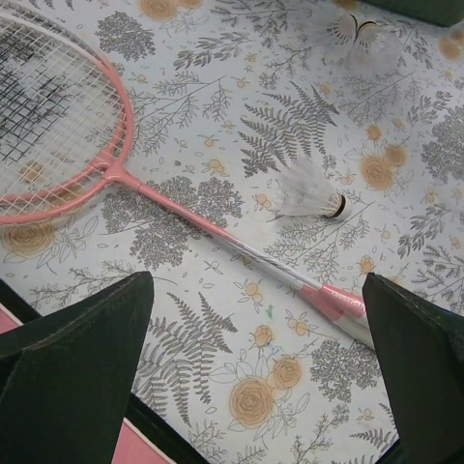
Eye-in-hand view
**Question:** How far must the end effector move forward until its tips are level with the racket @ (47, 115)? (Unit: centimetres) Digits only.
**Answer:** 22.2

**Question:** Tell me the sideways distance I'd have to cover to line up with the racket @ (47, 115). (Unit: centimetres)
**Answer:** left by 19.7

